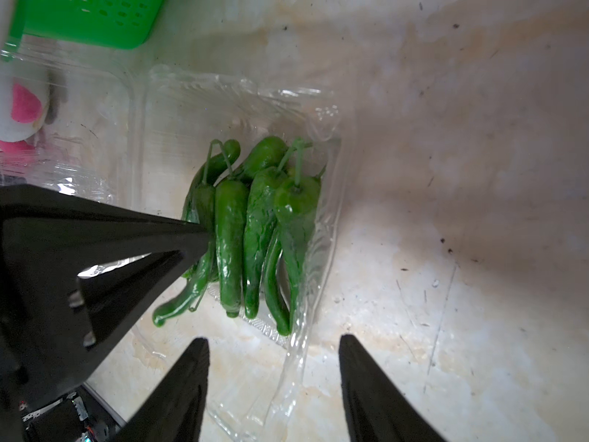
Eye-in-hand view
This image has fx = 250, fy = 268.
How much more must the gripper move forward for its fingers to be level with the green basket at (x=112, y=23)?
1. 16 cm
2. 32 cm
1
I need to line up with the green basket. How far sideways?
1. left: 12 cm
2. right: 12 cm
1
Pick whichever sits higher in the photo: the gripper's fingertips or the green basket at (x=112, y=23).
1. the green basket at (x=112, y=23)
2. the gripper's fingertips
1
